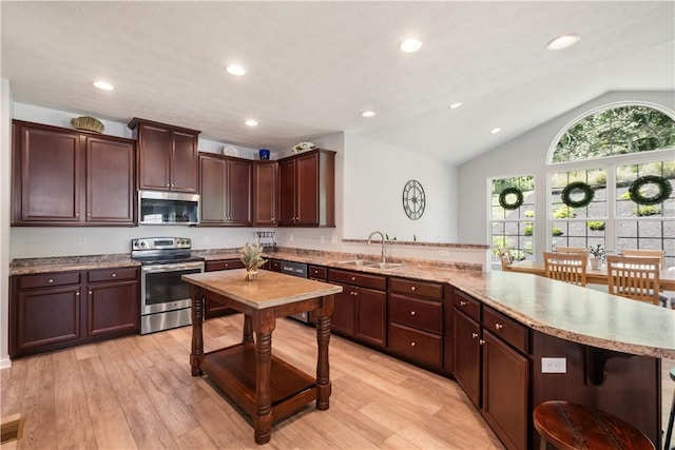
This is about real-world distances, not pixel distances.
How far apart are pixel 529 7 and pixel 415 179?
4.48m

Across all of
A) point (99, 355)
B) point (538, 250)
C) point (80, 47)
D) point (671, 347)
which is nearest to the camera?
point (671, 347)

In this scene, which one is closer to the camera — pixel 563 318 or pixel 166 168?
pixel 563 318

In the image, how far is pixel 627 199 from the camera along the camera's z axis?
5.44 meters

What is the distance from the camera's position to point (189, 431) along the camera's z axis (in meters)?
2.02

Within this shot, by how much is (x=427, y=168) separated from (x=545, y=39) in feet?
15.0

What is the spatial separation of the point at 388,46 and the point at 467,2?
0.63 m

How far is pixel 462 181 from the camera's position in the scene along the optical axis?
306 inches

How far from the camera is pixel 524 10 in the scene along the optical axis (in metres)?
1.93

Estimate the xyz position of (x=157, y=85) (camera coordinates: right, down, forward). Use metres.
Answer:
(-1.80, -1.39, 2.96)

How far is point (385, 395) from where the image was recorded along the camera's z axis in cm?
246

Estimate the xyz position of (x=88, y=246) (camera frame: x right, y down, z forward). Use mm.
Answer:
(-3283, 278, 3900)

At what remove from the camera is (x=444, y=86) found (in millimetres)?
3080

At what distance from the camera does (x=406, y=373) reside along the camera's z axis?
2.84m

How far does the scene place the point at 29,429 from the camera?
202cm

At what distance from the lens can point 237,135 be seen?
4.73m

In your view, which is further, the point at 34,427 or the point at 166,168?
the point at 166,168

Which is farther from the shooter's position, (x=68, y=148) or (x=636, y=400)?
(x=68, y=148)

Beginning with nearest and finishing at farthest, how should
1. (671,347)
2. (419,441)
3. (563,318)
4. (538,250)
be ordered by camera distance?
(671,347), (563,318), (419,441), (538,250)

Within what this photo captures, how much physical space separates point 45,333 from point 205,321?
1.68 m

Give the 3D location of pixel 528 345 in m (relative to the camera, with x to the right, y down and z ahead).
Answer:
(1.04, 0.65, 1.60)

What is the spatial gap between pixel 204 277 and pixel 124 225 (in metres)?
1.99

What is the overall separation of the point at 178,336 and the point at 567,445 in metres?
3.92
